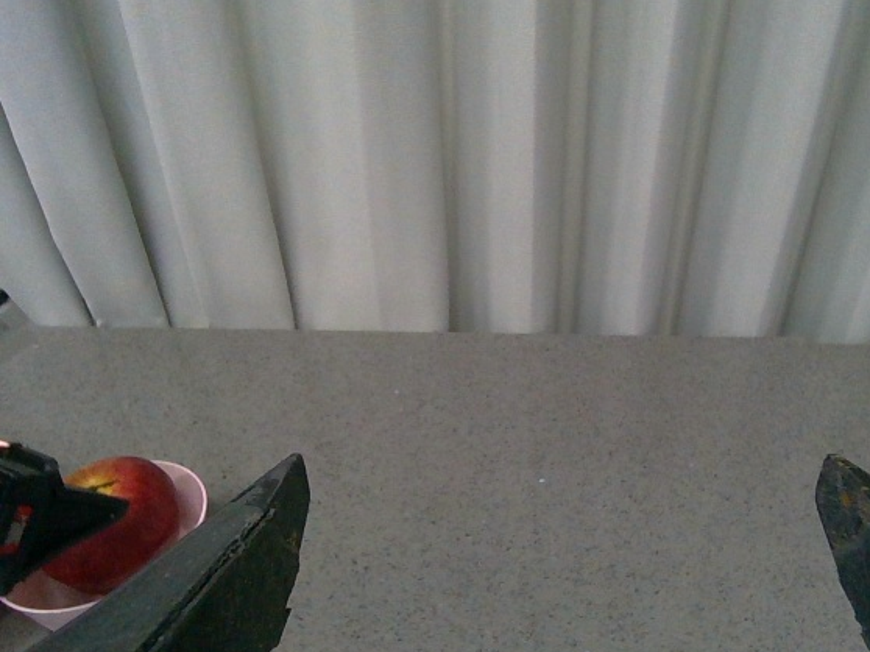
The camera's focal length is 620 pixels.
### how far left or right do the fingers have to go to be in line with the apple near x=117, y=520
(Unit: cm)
23.2 left

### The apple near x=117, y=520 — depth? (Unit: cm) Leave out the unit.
36.0

